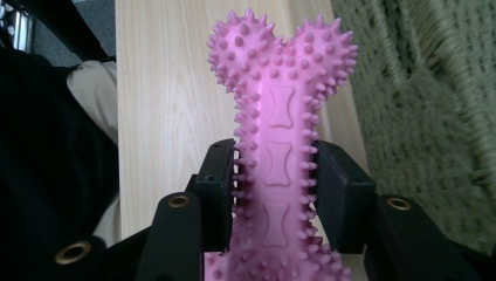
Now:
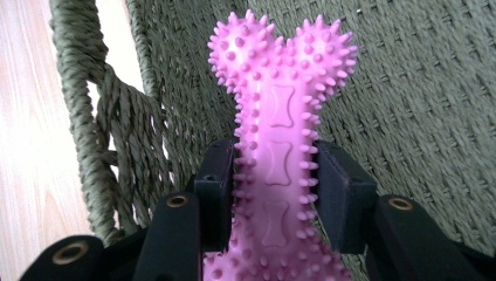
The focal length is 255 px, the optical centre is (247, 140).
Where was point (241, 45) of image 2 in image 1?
moved
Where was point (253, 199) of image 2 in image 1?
moved
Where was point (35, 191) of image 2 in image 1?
[172, 153]
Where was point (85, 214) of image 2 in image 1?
hidden
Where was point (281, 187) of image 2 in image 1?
moved
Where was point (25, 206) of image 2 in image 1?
[158, 166]
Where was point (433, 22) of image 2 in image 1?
out of view
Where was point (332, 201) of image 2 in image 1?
on the gripper
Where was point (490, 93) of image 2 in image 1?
out of view
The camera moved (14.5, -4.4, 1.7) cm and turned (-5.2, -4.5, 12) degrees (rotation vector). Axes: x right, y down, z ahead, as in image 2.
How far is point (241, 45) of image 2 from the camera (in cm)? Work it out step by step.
Same point in image 1: it moved, so can't triangulate
Estimated depth ~ 8.4 cm
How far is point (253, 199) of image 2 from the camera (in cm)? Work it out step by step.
Same point in image 1: it moved, so can't triangulate
Estimated depth ~ 7.8 cm
